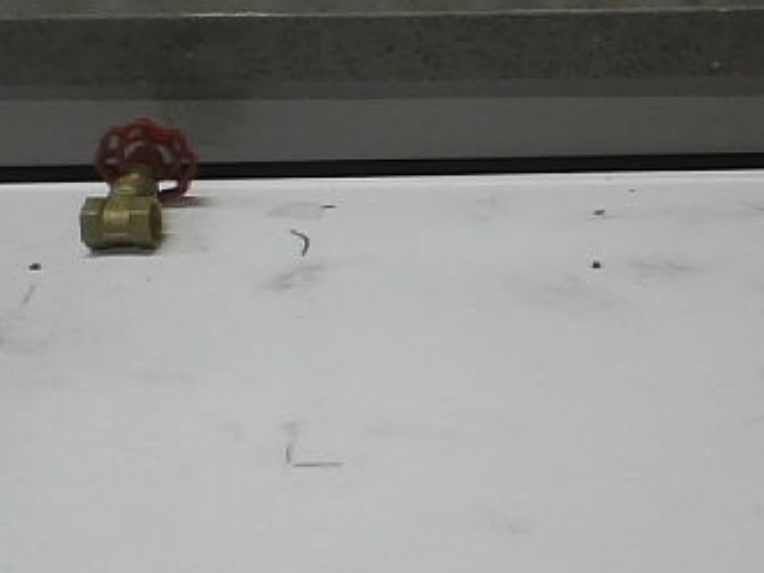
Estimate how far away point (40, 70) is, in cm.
62.9
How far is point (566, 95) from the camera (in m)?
0.654
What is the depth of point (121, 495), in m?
0.389
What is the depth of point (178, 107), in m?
0.650
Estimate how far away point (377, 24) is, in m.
0.621
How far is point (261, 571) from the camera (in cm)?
35.3
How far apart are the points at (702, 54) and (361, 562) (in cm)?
36.9
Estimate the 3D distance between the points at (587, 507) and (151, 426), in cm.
17.0
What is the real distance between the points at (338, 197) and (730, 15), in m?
0.238
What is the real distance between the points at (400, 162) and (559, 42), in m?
0.120
